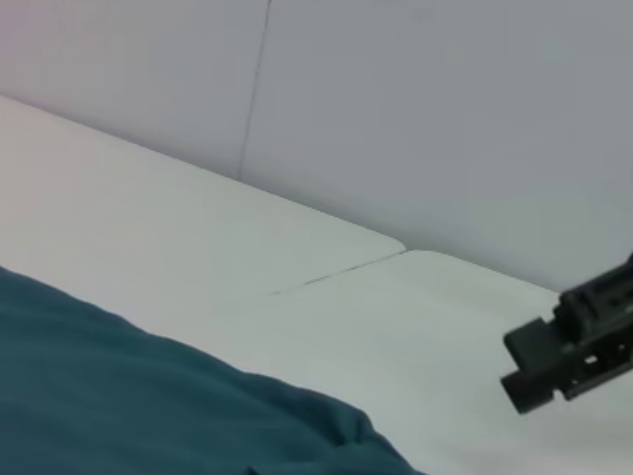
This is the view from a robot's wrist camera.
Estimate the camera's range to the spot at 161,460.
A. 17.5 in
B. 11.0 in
A
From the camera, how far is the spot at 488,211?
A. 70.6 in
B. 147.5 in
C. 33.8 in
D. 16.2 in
C
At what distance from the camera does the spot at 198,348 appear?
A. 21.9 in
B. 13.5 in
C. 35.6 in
A
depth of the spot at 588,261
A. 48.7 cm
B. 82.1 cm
B
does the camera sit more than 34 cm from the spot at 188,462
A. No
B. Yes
B
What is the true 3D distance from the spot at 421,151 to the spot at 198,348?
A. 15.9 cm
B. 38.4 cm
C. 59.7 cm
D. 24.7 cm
B
